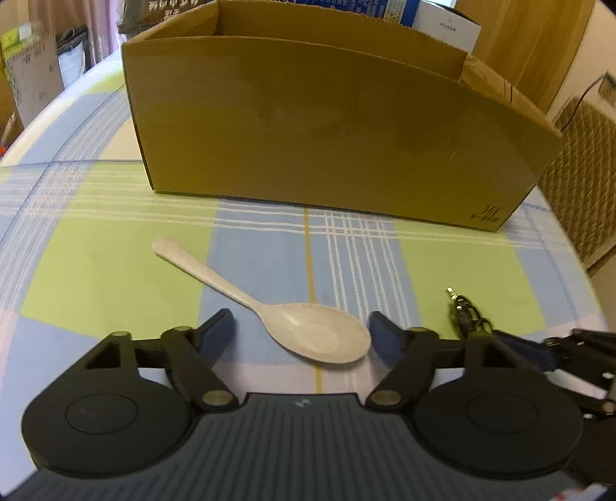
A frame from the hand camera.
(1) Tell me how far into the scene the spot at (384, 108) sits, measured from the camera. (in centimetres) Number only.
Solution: 15.4
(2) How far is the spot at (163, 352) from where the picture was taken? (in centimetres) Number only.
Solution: 8.6
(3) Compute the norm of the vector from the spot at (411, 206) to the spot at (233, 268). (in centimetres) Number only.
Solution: 15.1
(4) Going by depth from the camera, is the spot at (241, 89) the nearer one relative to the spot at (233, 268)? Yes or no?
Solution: Yes.
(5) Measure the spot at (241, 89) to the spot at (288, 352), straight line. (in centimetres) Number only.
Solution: 15.5
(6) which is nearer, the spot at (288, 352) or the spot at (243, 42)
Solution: spot at (243, 42)
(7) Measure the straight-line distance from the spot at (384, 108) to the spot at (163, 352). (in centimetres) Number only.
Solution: 16.9
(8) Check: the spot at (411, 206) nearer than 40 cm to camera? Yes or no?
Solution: Yes.
